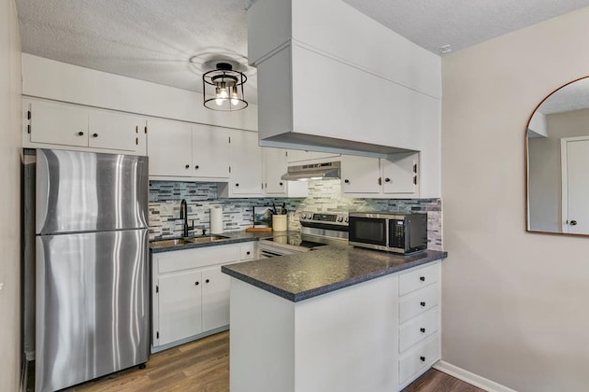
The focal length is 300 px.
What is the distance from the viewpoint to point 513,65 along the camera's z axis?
2075mm

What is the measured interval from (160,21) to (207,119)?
4.50 ft

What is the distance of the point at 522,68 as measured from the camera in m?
2.04

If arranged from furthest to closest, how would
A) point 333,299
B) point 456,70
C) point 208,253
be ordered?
point 208,253 → point 456,70 → point 333,299

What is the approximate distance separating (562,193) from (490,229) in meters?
0.47

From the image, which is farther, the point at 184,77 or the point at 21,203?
the point at 184,77

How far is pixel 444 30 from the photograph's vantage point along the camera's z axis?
2.01 meters

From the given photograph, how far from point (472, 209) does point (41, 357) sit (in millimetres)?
3218

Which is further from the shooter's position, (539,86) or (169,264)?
(169,264)

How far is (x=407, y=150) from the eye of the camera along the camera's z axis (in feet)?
7.51

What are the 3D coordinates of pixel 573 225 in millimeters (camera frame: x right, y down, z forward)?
(1670, 177, 1827)

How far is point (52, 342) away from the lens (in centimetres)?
208

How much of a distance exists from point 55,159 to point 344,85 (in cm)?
199

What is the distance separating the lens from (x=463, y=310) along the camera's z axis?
92.4 inches

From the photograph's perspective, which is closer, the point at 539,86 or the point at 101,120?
the point at 539,86

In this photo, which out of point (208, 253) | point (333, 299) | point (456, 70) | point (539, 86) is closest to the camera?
point (333, 299)

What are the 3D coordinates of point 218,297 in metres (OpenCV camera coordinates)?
(-0.76, 1.01, 3.02)

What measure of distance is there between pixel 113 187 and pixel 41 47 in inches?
43.2

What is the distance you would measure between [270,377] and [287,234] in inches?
81.3

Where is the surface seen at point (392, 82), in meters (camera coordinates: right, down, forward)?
(0.65, -0.76, 2.04)

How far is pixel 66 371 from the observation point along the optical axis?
84.0 inches

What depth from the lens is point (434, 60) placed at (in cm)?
238

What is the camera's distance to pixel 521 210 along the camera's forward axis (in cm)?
204
